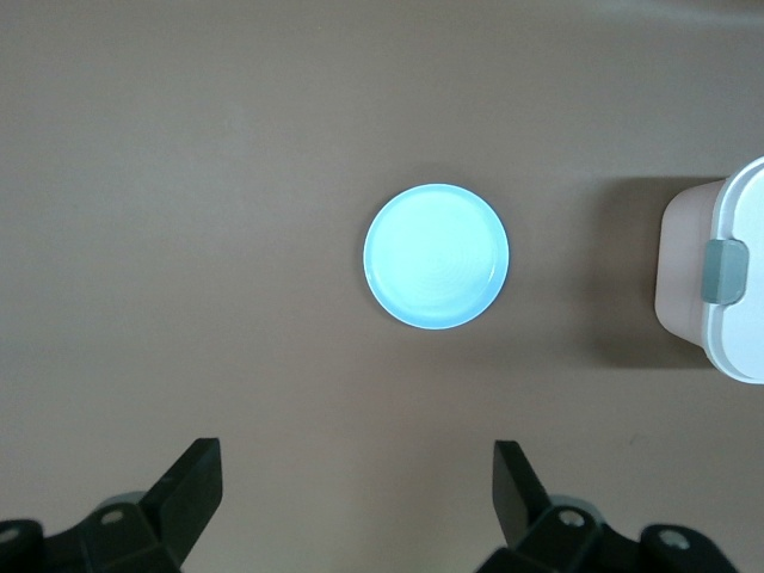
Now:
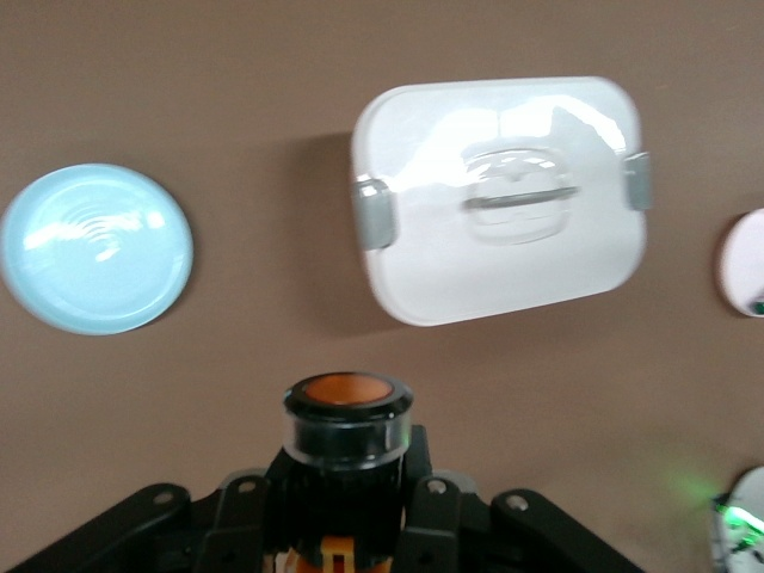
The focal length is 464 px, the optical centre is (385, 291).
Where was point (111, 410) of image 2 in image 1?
[411, 390]
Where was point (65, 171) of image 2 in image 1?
[424, 188]
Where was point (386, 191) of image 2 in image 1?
[746, 253]
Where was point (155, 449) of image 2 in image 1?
[437, 431]
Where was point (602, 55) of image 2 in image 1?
out of view
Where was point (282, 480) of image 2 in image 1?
on the gripper
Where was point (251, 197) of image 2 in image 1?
[563, 228]
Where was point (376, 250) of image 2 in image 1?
[720, 305]
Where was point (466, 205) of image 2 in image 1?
out of view
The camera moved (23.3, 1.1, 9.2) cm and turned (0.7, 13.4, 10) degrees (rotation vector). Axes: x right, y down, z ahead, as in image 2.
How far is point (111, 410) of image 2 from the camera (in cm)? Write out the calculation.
Same point in image 1: (411, 390)
Lens distortion: small
Corrected for the turn = (411, 390) rotated by (-0.7, -13.4, -10) degrees = (320, 400)
Parallax in x = 320 − 111 = 209 px
Pixels from centre = 320 − 385 = -65 px
Depth = (focal length × move right − pixels from centre × move ahead) / parallax = (464 × 23.3 − (-65) × 9.2) / 209 = (10811.2 − (-598)) / 209 = 11409.2 / 209 = 54.6 cm
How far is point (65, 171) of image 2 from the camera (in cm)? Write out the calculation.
Same point in image 1: (424, 188)
Lens distortion: small
Corrected for the turn = (424, 188) rotated by (-0.7, -13.4, -10) degrees = (297, 197)
Parallax in x = 297 − 65 = 232 px
Pixels from centre = 297 − 385 = -88 px
Depth = (focal length × move right − pixels from centre × move ahead) / parallax = (464 × 23.3 − (-88) × 9.2) / 232 = (10811.2 − (-809.6)) / 232 = 11620.8 / 232 = 50.1 cm
